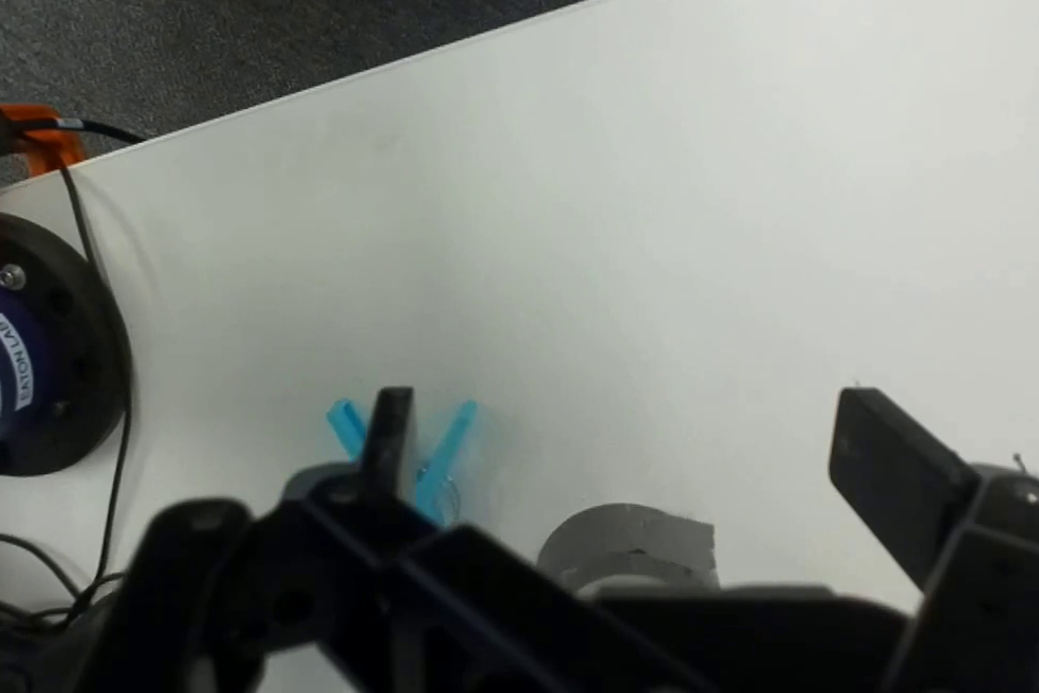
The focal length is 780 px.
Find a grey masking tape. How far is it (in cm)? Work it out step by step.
Pixel: (619, 541)
Opposite edges: (541, 548), (713, 545)
Size in the image = sqrt((713 - 541)**2 + (548 - 545)**2) = 172 px
Actual size ~ 9.2 cm
Depth = focal length * actual size / size in the image = 780 * 9.2 / 172 = 41.7 cm
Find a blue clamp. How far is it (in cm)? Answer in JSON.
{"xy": [437, 490], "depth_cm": 43.5}
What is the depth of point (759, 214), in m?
0.379
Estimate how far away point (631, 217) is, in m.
0.388
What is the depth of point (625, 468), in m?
0.426
